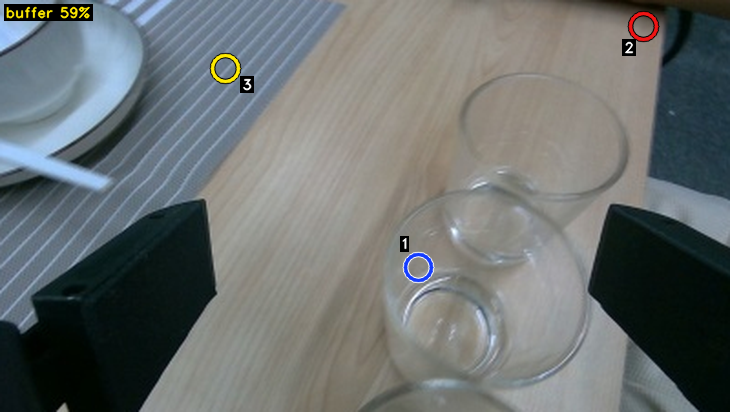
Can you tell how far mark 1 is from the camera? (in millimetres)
232 mm
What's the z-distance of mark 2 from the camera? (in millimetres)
341 mm
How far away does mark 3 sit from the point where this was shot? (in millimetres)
320 mm
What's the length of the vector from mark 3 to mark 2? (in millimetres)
359 mm
